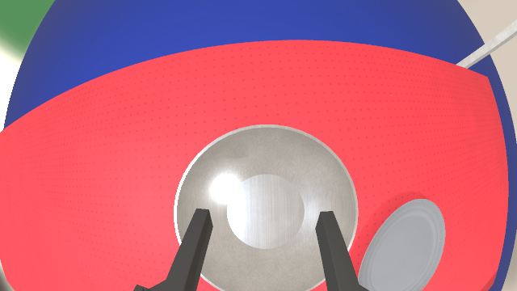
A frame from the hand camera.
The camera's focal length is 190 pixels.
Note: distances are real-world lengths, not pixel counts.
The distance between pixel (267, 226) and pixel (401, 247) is 18.6 centimetres.
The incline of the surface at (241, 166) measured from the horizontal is 35°.
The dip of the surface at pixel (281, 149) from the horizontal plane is 43°.
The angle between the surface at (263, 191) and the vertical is 90°.
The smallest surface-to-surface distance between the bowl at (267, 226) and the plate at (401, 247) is 5.3 centimetres.
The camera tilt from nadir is 10°.
